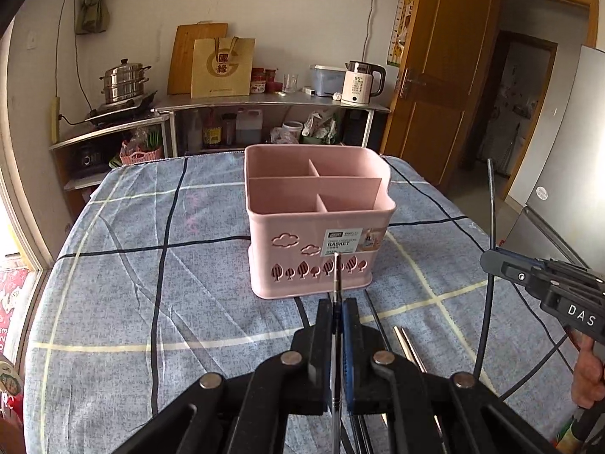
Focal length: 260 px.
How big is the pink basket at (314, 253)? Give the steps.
Physical span ≈ 16.9 cm
Edges: (317, 145), (325, 292)
Span in the image = √((325 − 317)² + (292 − 145)²) = 147 px
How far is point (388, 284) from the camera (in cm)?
32.2
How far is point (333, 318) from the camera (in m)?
0.106
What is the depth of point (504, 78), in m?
2.408
